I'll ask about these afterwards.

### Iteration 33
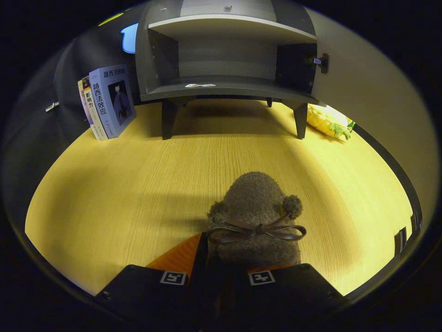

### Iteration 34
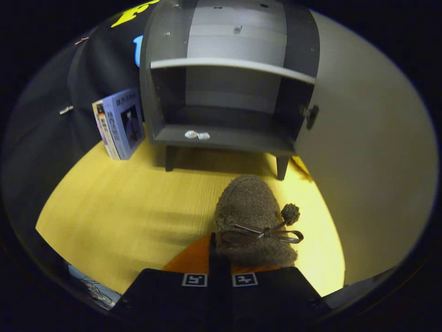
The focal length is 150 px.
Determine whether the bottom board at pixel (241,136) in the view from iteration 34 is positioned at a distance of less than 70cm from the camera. Yes
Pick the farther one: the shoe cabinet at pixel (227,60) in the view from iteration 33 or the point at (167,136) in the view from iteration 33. The shoe cabinet at pixel (227,60) in the view from iteration 33
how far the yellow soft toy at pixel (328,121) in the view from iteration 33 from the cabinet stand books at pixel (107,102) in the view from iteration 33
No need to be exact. ~59cm
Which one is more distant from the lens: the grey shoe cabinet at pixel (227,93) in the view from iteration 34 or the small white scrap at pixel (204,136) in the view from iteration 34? The grey shoe cabinet
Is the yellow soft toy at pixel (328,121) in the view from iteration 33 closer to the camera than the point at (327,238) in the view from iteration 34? No
